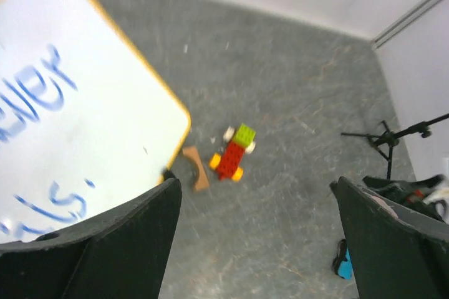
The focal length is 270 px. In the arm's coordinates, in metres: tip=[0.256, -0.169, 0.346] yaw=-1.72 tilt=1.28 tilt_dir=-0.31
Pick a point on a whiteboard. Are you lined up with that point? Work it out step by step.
Whiteboard: pixel (93, 121)
Spot straight below the gripper: (163, 228)
Offset right in the picture ≈ -0.112 m
Offset up in the picture ≈ 0.114 m
Picture right, in the arm's axes = (cos(yaw), sin(yaw)) = (cos(-1.72), sin(-1.72)) = (-0.149, -0.989)
Picture up, in the arm's axes = (-sin(yaw), cos(yaw)) = (0.989, -0.149)
Move = offset right · picture right + offset up · picture up = -0.112 · (-0.149, -0.989) + 0.114 · (0.989, -0.149) = (0.129, 0.094) m
Goal = tip + move = (0.256, -0.169) + (0.129, 0.094) = (0.385, -0.075) m
Distance to move = √(0.129² + 0.094²) = 0.160 m
Lined up (within 0.02 m)? 0.160 ≥ 0.02, so no
